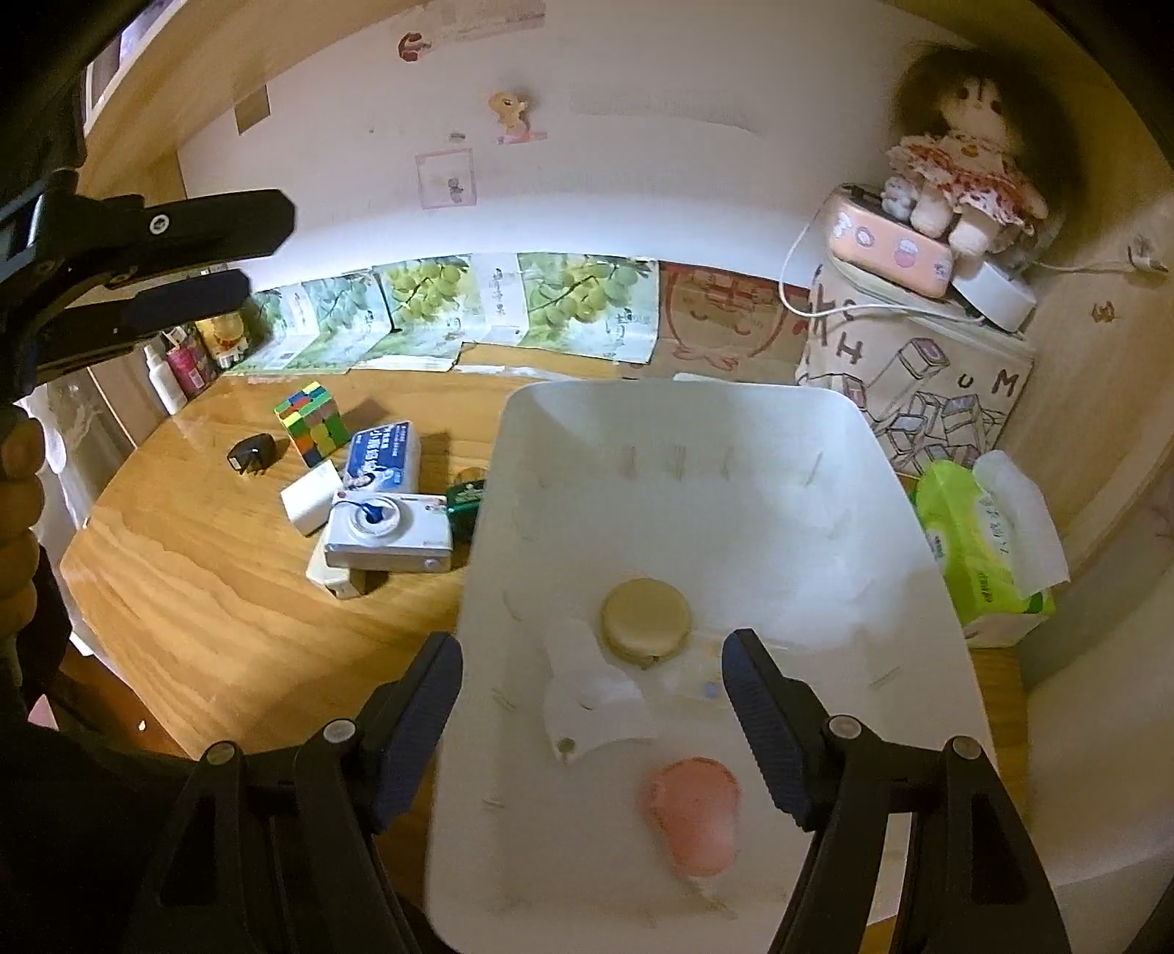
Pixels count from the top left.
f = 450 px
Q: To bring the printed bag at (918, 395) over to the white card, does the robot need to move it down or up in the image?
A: Down
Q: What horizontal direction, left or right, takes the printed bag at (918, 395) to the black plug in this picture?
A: Left
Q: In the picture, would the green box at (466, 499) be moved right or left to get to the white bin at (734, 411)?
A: Right
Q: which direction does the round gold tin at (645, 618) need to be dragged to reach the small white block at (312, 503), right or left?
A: Left
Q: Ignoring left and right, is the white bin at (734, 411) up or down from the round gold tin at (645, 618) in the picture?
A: Up
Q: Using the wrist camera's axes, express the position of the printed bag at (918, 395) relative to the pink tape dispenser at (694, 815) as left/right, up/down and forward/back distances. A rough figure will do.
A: Right by 211 mm / up by 247 mm / forward by 100 mm
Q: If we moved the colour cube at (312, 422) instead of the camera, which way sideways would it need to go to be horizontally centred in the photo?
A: Right
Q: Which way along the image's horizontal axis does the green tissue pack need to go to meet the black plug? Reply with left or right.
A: Left
